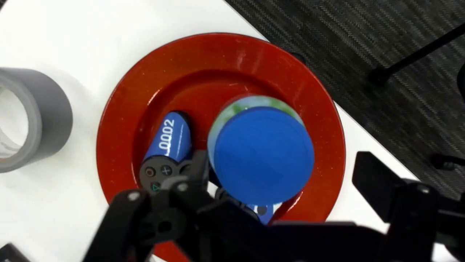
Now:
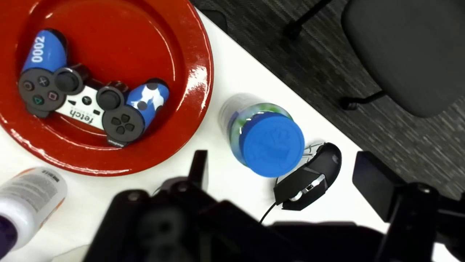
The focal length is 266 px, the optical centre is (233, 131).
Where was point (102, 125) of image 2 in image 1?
hidden
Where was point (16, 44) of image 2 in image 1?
[142, 123]
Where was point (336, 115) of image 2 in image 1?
[425, 173]
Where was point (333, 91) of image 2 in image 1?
[423, 145]
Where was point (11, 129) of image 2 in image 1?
hidden
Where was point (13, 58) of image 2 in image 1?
[137, 138]
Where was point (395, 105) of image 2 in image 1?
out of view
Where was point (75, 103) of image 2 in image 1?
hidden
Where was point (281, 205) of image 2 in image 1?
out of view
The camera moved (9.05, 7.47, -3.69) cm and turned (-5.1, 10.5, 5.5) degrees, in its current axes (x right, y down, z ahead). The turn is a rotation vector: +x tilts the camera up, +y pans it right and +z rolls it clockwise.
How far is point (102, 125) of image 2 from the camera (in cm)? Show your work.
Match in image 1: hidden, so can't triangulate
Depth ≈ 30.3 cm
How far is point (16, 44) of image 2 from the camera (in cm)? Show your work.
Match in image 1: (142, 123)
Lens distortion: small
Corrected for the turn = (142, 123) rotated by (5.1, -10.5, -5.5) degrees = (81, 110)
Parallax in y = 110 − 44 = 66 px
Pixels from centre = 110 − 131 = -21 px
Depth = (focal length × move down − pixels from centre × move ahead) / parallax = (266 × 7.47 − (-21) × (-3.69)) / 66 = (1987.02 − 77.49) / 66 = 1909.53 / 66 = 28.9 cm
